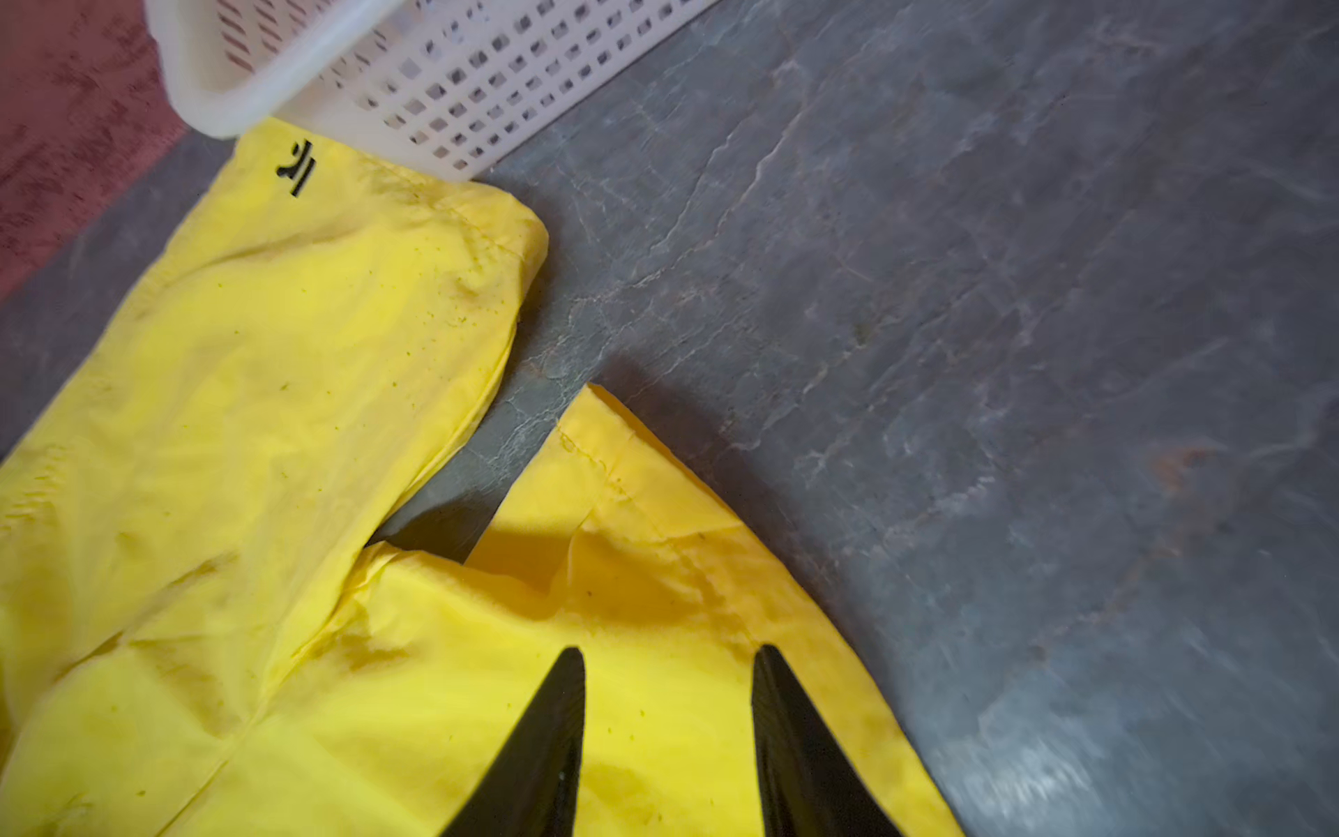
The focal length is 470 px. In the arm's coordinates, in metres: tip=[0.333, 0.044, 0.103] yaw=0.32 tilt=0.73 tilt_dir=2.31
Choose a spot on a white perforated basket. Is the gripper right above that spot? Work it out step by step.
White perforated basket: at (217, 109)
Going straight down, the gripper lands at: (731, 605)
Gap right in the picture ≈ -0.147 m
Gap up in the picture ≈ 0.153 m
Picture right, in the arm's axes = (cos(yaw), sin(yaw)) = (cos(0.32), sin(0.32)) = (0.949, 0.315)
Picture up, in the arm's axes = (-sin(yaw), cos(yaw)) = (-0.315, 0.949)
Move = gap right * picture right + gap up * picture up = -0.147 * (0.949, 0.315) + 0.153 * (-0.315, 0.949) = (-0.188, 0.099) m
Target = tip + move = (0.333, 0.044) + (-0.188, 0.099) = (0.145, 0.143) m
Length of the move = sqrt((-0.188)^2 + 0.099^2) = 0.212 m
Lined up (within 0.02 m)? 0.212 >= 0.02, so no
